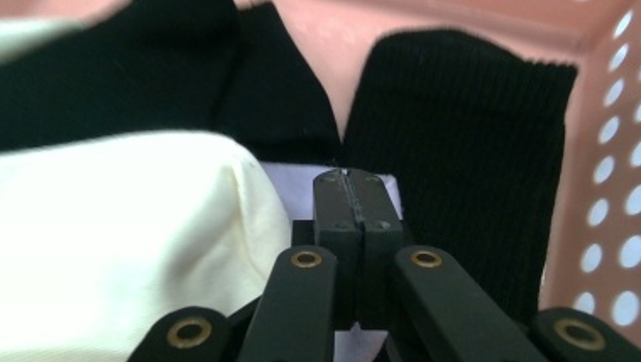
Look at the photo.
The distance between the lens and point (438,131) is 131 mm.
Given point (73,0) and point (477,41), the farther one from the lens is point (73,0).
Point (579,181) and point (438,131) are 53 mm apart.
